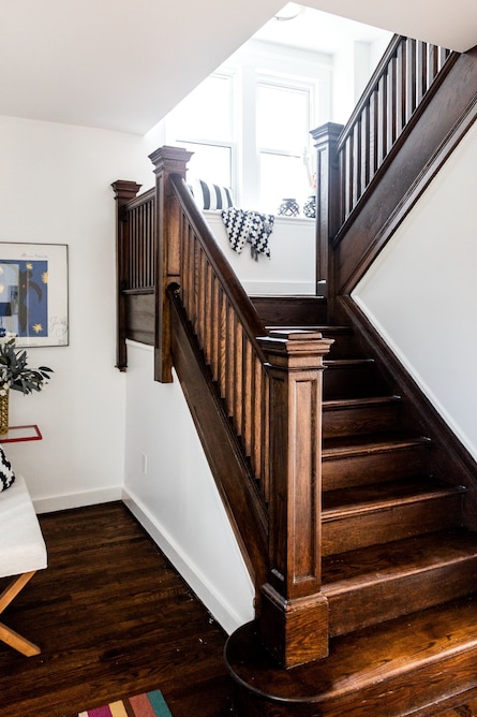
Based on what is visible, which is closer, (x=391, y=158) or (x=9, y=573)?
(x=9, y=573)

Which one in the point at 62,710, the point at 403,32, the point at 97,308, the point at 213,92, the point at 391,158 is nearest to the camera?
the point at 62,710

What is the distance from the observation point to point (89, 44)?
2.79 m

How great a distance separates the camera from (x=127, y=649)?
256cm

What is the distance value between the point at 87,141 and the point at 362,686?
3.61m

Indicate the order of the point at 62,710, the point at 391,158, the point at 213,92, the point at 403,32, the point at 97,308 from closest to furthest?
the point at 62,710 < the point at 403,32 < the point at 391,158 < the point at 97,308 < the point at 213,92

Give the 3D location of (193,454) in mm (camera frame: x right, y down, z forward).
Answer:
(-228, 481, 3030)

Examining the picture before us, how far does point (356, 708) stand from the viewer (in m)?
2.03

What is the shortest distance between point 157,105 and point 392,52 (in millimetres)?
1448

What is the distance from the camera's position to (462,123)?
277 cm

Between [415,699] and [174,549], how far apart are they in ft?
5.01

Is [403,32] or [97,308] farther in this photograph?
[97,308]

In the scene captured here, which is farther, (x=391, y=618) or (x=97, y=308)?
(x=97, y=308)

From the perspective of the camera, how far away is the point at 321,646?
215cm

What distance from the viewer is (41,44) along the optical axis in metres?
2.78

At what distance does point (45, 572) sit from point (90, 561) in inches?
9.6

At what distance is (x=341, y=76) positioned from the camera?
5331 mm

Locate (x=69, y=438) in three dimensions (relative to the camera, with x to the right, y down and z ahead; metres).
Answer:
(-1.19, 0.55, 4.18)

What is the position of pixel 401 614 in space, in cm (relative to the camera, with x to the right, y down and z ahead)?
(65, 102, 242)

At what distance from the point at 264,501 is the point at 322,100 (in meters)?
4.34

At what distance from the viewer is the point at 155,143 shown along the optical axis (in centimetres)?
433

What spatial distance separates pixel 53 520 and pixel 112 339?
1277 mm

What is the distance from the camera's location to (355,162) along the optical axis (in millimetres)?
3629
